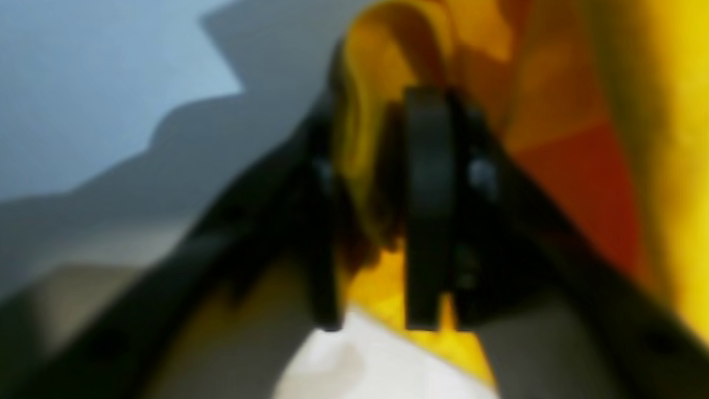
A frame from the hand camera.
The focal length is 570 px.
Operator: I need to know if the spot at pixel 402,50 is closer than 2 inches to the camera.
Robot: no
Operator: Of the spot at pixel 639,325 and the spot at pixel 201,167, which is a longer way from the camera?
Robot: the spot at pixel 201,167
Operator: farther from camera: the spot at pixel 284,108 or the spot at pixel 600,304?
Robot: the spot at pixel 284,108
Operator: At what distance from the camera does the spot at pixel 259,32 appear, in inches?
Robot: 5 inches
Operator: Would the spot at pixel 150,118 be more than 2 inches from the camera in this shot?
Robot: yes
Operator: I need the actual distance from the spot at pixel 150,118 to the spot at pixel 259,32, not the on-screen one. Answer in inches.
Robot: 1 inch
